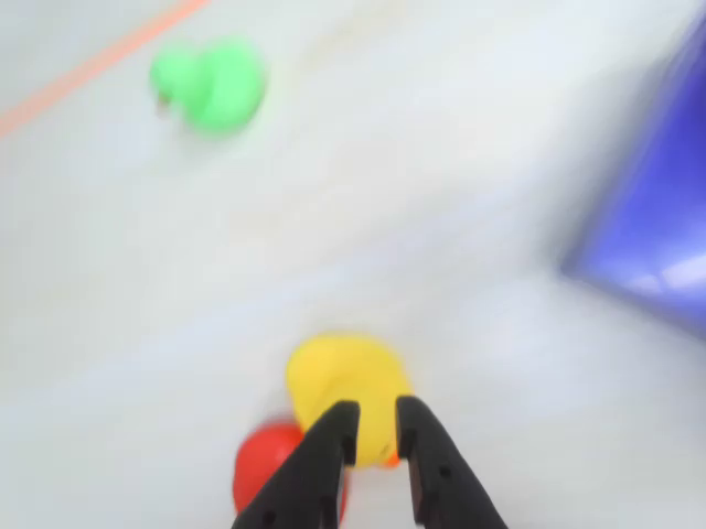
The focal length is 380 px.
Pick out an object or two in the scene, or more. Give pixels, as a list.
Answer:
- yellow duck [343, 380]
- box [662, 220]

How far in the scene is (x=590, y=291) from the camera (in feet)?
0.580

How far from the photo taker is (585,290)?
0.582ft
